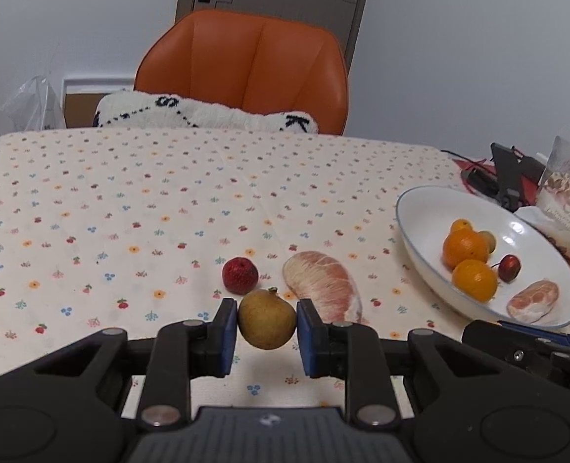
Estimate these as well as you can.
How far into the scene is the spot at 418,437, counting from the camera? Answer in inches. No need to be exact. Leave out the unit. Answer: 2
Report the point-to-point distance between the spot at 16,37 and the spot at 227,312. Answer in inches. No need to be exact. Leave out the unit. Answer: 69
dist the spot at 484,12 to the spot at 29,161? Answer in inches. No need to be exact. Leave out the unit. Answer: 51
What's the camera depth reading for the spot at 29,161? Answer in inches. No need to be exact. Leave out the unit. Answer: 13
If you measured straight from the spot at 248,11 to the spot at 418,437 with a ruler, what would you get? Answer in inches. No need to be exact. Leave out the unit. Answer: 68
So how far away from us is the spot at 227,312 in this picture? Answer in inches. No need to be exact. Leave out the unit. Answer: 5
